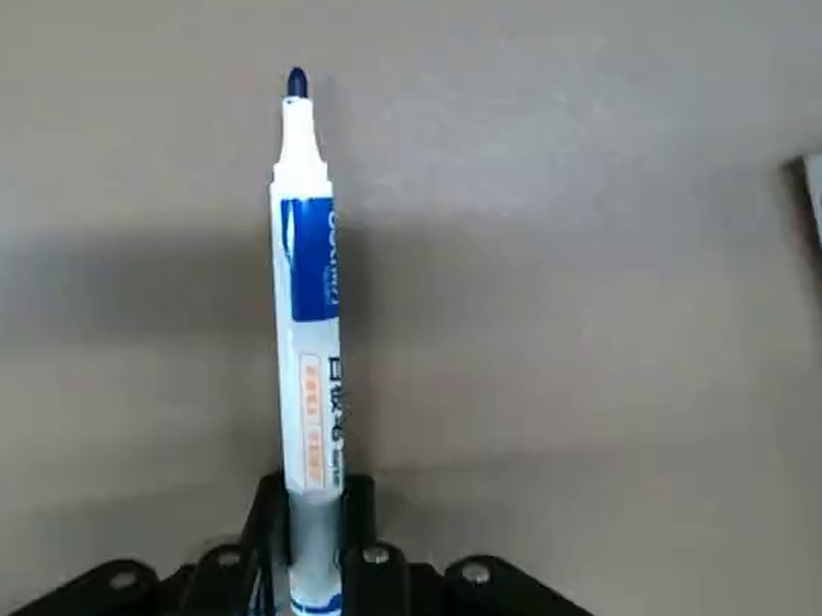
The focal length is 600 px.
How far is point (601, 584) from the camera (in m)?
0.155
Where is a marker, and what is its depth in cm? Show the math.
Position in the image: (301, 198)
Edges: (278, 352), (338, 349)
Size in pixels = sqrt((338 - 278)^2 + (352 - 349)^2) = 60 px
True size: about 1.4 cm
Depth = focal length * true size / size in pixels = 600 * 1.4 / 60 = 14.0 cm
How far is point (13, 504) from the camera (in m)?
0.159
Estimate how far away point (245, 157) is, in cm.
14.7
